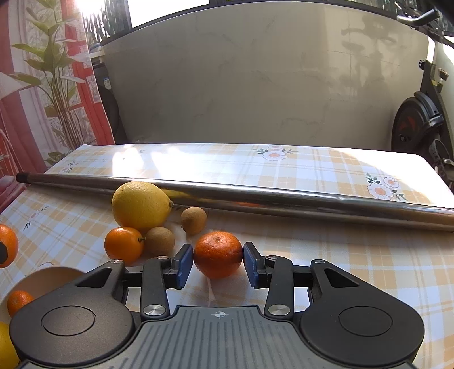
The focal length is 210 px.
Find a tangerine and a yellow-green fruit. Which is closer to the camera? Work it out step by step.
Tangerine: pixel (218, 251), depth ~ 13.4 cm
Yellow-green fruit: pixel (141, 206), depth ~ 19.3 cm
Compare the depths: 13.4 < 19.3
Closer to the camera: tangerine
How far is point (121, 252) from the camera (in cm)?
17.7
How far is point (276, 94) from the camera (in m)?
1.128
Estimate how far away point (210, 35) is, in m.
1.008
